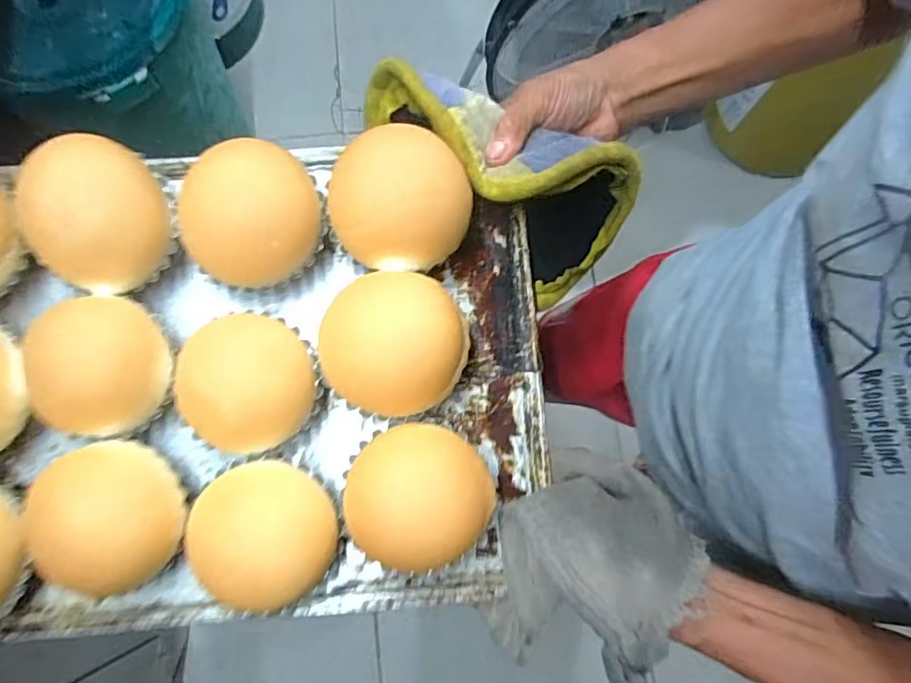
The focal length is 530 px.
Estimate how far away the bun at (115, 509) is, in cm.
32.8
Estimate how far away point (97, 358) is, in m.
0.31
